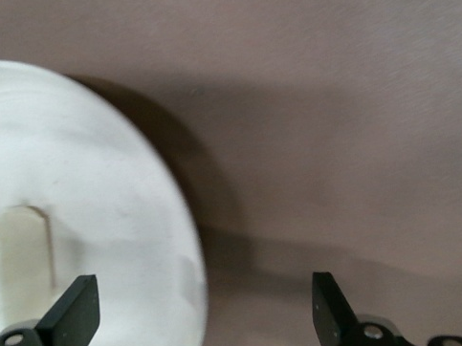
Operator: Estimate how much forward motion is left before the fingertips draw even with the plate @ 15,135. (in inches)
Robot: approximately 1.6in
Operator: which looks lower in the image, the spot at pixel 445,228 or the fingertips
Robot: the fingertips
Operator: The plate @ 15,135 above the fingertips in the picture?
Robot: yes
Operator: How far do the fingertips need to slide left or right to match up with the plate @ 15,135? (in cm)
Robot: left by 10.3cm
